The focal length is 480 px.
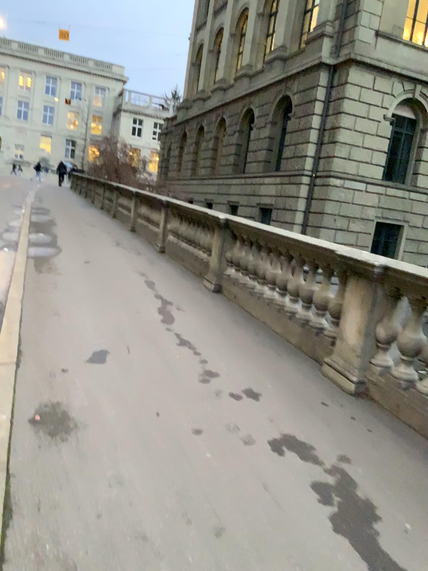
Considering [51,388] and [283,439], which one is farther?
[51,388]

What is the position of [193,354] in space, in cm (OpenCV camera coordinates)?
(-17, 66, 414)

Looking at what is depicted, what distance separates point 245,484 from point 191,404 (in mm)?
885

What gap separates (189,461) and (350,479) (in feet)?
2.89

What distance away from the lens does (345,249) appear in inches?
152

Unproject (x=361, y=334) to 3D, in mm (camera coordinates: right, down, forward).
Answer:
(1154, 432, 3713)

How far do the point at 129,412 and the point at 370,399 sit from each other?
1.82 meters

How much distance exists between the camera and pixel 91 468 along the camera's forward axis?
7.85 ft

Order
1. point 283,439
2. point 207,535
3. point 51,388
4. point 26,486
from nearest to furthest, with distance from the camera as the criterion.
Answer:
point 207,535
point 26,486
point 283,439
point 51,388

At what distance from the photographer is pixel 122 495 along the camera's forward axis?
7.31 ft

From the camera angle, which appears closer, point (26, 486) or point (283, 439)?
point (26, 486)

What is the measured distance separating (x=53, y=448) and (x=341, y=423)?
1.84 meters

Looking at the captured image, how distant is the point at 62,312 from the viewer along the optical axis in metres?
4.72

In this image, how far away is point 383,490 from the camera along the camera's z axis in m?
2.53

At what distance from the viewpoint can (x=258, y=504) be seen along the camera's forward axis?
2.30 m

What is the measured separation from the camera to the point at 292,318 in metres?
4.82

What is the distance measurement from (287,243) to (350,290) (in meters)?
1.24

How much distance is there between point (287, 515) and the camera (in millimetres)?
2244

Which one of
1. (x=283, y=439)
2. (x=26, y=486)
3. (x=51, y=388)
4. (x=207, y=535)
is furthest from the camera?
(x=51, y=388)

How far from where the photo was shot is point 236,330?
196 inches

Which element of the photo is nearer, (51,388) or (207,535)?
(207,535)

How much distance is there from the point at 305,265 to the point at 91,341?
2.20 metres

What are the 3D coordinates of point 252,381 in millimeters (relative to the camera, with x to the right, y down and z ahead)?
(303, 801, 3732)
